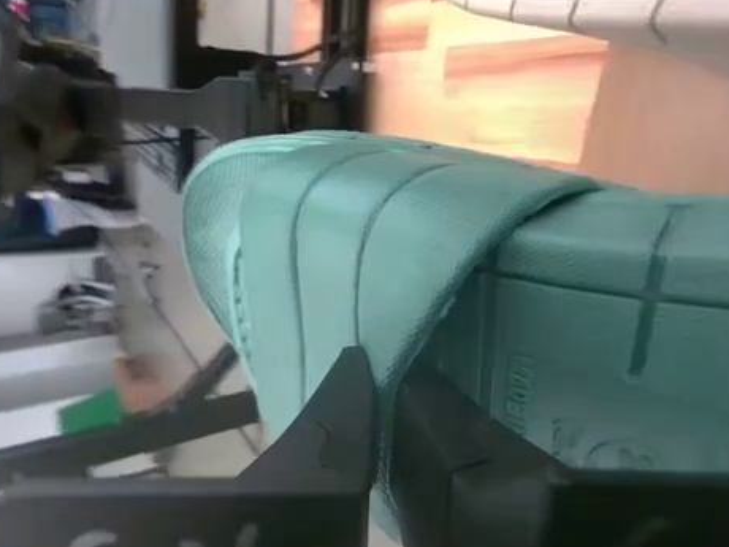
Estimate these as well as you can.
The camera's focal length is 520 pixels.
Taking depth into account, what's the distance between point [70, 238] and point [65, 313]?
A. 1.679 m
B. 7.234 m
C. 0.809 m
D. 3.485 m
C.
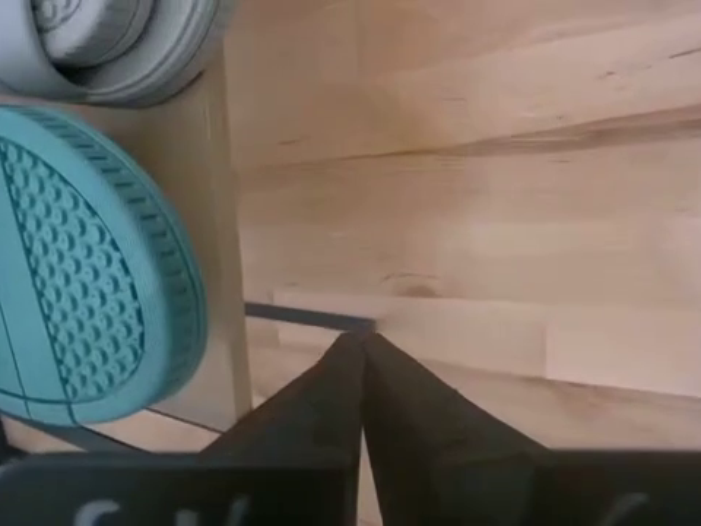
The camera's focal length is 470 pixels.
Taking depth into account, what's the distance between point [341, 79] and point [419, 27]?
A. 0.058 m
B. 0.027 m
A.
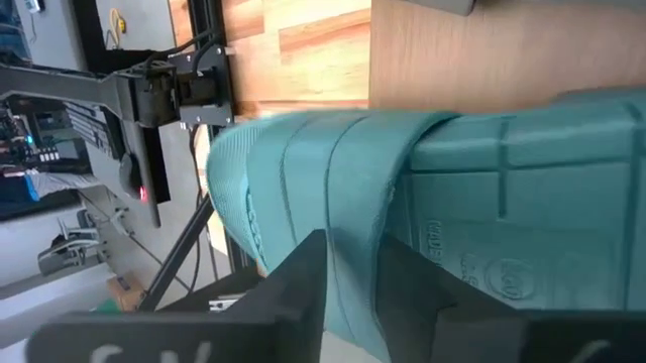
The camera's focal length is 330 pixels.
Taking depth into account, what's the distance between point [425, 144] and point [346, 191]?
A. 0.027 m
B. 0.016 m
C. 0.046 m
A.
